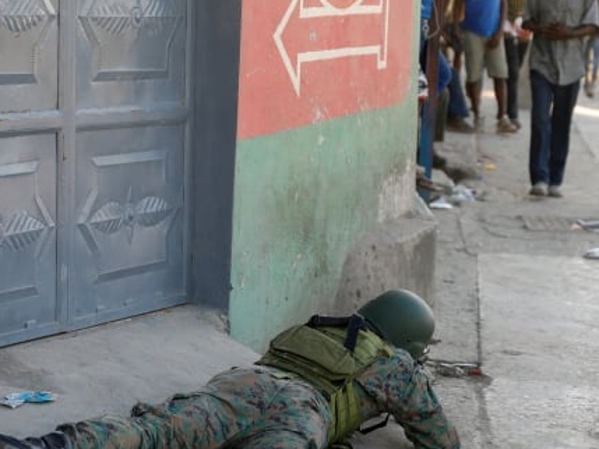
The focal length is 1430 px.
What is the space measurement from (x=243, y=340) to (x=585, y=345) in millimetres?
1914

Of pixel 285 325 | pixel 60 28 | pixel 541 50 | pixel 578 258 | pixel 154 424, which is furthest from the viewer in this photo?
pixel 541 50

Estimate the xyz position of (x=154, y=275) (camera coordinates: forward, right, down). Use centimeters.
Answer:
(518, -52, 18)

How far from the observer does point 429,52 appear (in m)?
9.19

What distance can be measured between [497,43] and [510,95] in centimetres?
181

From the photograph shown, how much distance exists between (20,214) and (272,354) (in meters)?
0.91

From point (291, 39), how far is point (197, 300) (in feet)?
3.48

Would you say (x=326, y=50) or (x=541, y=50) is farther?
(x=541, y=50)

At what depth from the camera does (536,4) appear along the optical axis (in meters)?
10.8

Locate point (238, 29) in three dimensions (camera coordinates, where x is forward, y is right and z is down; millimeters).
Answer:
(5093, -215, -685)

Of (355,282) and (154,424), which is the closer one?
(154,424)

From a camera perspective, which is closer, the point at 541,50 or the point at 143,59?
the point at 143,59

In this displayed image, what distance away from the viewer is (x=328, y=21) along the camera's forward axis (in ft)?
19.4

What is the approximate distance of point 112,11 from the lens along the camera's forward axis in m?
4.83

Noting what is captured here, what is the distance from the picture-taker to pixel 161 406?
13.2ft

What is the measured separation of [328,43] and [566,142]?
5.37 metres

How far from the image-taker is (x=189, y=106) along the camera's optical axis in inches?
205

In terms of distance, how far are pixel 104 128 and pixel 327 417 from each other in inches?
52.6

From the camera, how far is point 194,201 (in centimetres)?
529

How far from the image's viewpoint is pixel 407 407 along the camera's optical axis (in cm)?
448

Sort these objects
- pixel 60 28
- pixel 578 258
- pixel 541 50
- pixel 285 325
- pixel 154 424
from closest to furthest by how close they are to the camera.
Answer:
pixel 154 424 < pixel 60 28 < pixel 285 325 < pixel 578 258 < pixel 541 50

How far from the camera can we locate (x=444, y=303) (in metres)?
7.29

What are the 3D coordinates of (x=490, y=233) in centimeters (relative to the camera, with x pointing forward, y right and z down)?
(938, 126, 6)
